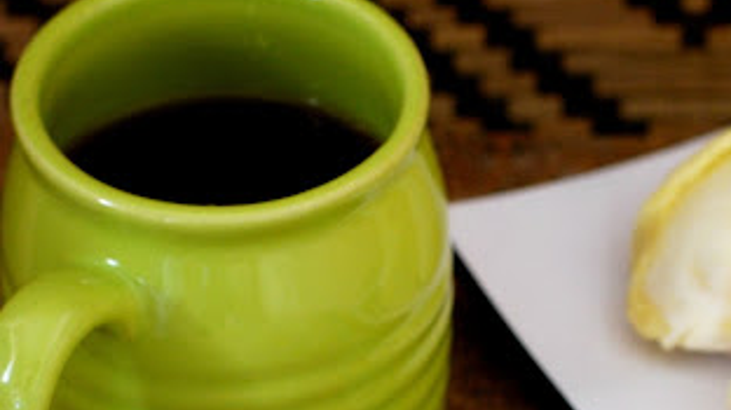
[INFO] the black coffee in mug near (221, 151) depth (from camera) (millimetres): 648
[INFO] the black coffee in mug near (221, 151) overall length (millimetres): 61
